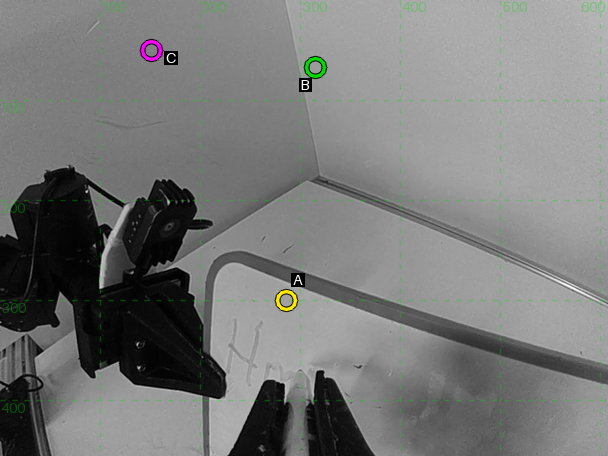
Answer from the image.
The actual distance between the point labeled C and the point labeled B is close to 12.8 inches.
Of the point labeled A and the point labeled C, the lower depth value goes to the point labeled A.
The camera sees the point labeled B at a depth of 24.3 inches.
